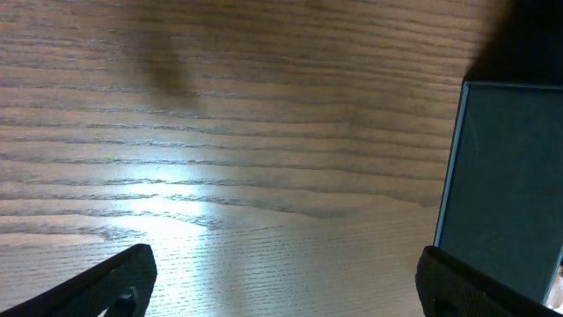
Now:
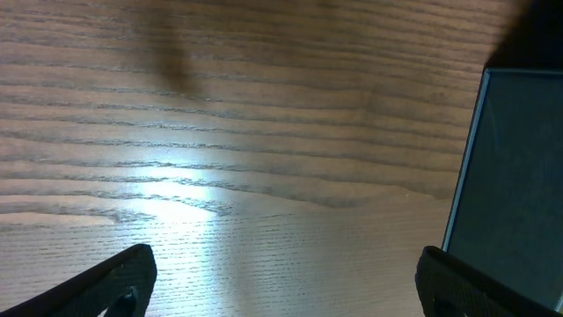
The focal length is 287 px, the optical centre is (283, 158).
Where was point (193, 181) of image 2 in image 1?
[184, 197]
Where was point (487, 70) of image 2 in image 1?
[466, 83]
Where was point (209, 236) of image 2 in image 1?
[200, 250]
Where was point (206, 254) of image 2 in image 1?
[197, 268]
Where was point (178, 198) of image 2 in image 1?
[168, 214]
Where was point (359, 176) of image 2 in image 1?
[346, 187]
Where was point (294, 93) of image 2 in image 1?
[281, 109]
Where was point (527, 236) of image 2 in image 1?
[508, 241]
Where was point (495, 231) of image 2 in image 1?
[479, 236]
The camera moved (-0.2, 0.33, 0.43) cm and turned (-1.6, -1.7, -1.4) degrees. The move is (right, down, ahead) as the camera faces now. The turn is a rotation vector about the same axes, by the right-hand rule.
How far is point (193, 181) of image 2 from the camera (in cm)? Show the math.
In image 1: (184, 197)
Lens distortion: small
Corrected for the turn = (184, 197) rotated by (1.6, 1.7, 1.4) degrees = (193, 186)
Disparity in y = 186 - 181 = 5 px, too small to triangulate
Estimated depth: about 17.3 cm
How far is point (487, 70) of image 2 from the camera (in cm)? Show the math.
In image 1: (466, 83)
Lens distortion: small
Corrected for the turn = (466, 83) rotated by (1.6, 1.7, 1.4) degrees = (482, 78)
Disparity in y = 78 - 70 = 8 px, too small to triangulate
Estimated depth: about 18.6 cm
